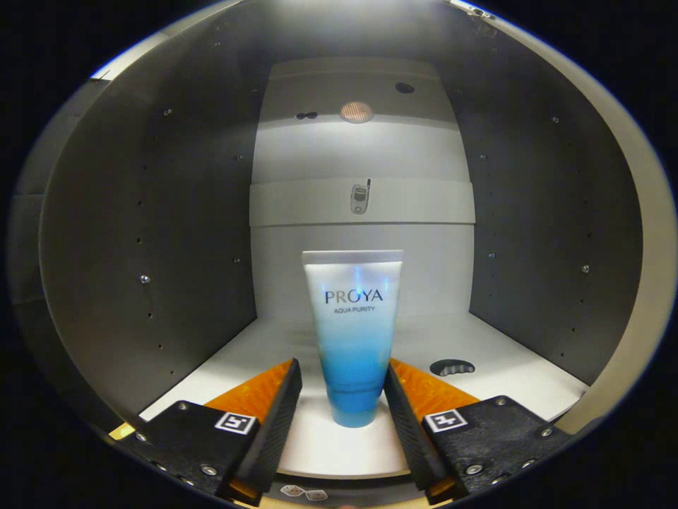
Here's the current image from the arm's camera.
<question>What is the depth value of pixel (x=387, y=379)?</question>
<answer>0.120 m</answer>
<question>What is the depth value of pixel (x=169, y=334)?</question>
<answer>0.147 m</answer>
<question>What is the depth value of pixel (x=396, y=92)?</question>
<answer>0.310 m</answer>
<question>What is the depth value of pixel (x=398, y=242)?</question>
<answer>0.303 m</answer>
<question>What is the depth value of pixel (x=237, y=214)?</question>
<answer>0.287 m</answer>
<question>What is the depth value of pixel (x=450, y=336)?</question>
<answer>0.239 m</answer>
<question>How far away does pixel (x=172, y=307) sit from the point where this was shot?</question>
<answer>0.157 m</answer>
